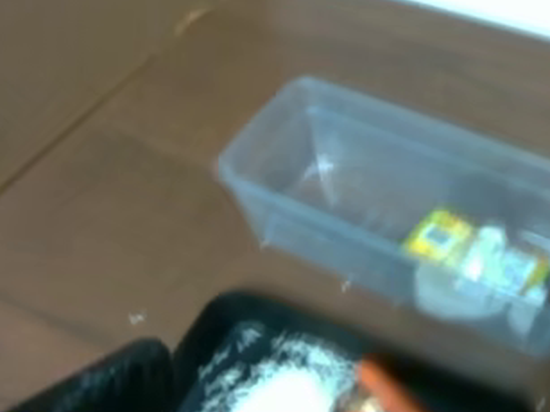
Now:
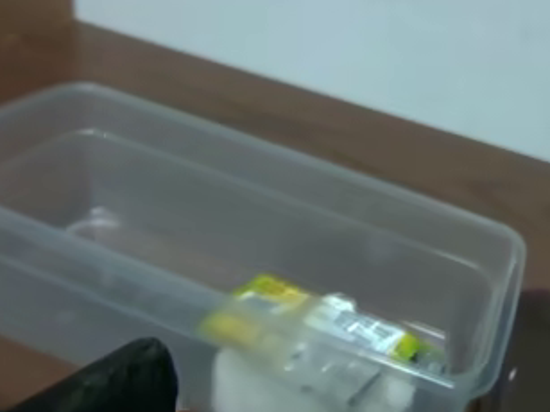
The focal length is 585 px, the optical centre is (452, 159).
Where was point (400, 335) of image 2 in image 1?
[536, 262]
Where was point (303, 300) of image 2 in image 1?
[468, 233]
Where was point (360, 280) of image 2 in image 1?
[505, 210]
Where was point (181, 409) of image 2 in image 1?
[396, 306]
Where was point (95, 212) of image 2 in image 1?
[321, 157]
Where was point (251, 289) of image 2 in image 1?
[432, 222]
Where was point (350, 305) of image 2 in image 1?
[500, 235]
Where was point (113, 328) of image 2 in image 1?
[355, 259]
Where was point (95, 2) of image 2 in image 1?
out of view
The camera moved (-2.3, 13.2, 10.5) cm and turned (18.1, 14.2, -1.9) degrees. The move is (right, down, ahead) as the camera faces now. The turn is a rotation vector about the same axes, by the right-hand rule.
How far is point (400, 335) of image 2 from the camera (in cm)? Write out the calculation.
Same point in image 1: (536, 262)
Lens distortion: small
With the camera's turn undone = (536, 262) rotated by (-18.1, -14.2, 1.9) degrees = (383, 472)
Disparity in y = 472 - 335 = 137 px
Pixels from centre = 472 - 159 = 313 px
Depth = (focal length * move down - pixels from centre * move ahead) / disparity = (585 * 13.2 - 313 * 10.5) / 137 = (7722 - 3286.5) / 137 = 4435.5 / 137 = 32.4 cm
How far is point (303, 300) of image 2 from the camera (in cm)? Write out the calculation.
Same point in image 1: (468, 233)
Lens distortion: small
With the camera's turn undone = (468, 233) rotated by (-18.1, -14.2, 1.9) degrees = (308, 439)
Disparity in y = 439 - 300 = 139 px
Pixels from centre = 439 - 159 = 280 px
Depth = (focal length * move down - pixels from centre * move ahead) / disparity = (585 * 13.2 - 280 * 10.5) / 139 = (7722 - 2940) / 139 = 4782 / 139 = 34.4 cm
